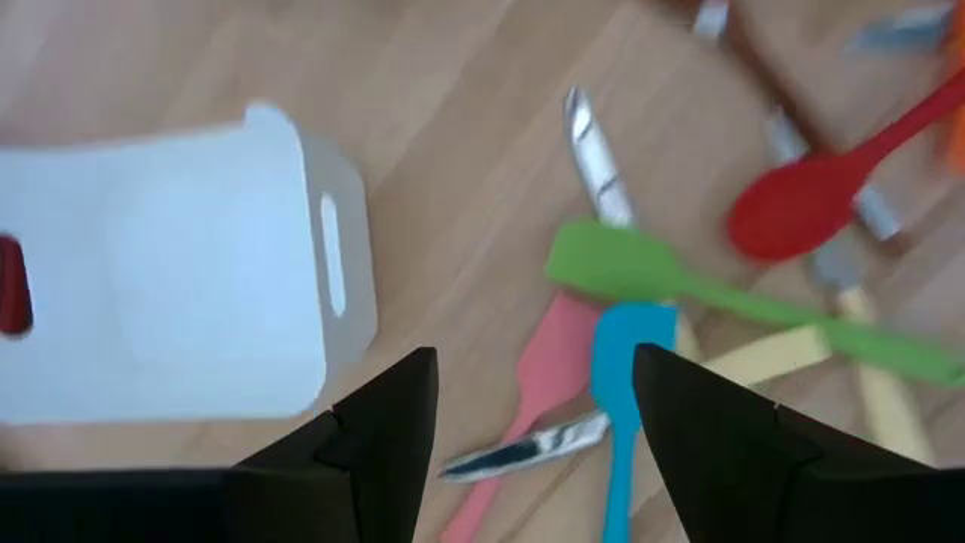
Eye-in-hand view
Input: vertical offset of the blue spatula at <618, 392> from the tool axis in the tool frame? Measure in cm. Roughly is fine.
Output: For the arm to point straight at the blue spatula at <618, 392>, its up/down shift in the gripper's frame is 8 cm down.
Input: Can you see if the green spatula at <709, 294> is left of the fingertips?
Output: no
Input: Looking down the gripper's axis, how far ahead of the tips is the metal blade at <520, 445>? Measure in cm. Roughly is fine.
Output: Close to 13 cm.
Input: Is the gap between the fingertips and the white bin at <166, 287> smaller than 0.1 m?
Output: no
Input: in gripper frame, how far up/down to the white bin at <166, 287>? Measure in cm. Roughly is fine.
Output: The gripper's vertical error to the white bin at <166, 287>, expressed in its own frame, is 3 cm down.
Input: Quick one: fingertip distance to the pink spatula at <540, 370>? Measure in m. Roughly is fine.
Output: I'd put it at 0.17 m.
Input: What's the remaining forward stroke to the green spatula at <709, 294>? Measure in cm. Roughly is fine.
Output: Close to 13 cm.
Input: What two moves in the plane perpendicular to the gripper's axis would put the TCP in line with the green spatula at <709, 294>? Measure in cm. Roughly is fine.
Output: Move the gripper 10 cm to the right and 4 cm down.
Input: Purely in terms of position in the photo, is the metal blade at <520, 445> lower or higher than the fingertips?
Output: In the photo, the metal blade at <520, 445> appears lower than the fingertips.
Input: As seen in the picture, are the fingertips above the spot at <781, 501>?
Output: Yes.
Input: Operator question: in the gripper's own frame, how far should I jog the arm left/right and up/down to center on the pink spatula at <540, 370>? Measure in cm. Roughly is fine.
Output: The in-plane displacement from the gripper axis to the pink spatula at <540, 370> amounts to 2 cm to the right and 9 cm down.
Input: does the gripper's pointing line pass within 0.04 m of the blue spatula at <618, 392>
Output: no
